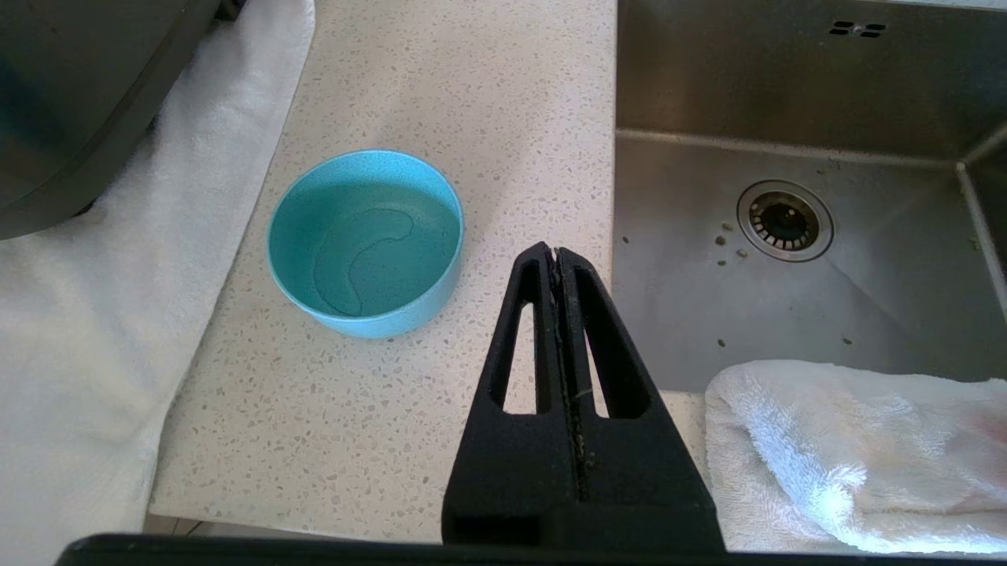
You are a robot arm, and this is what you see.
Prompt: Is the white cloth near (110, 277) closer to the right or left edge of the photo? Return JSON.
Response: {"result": "left"}

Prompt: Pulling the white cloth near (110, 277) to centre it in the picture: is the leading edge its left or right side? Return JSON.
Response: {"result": "right"}

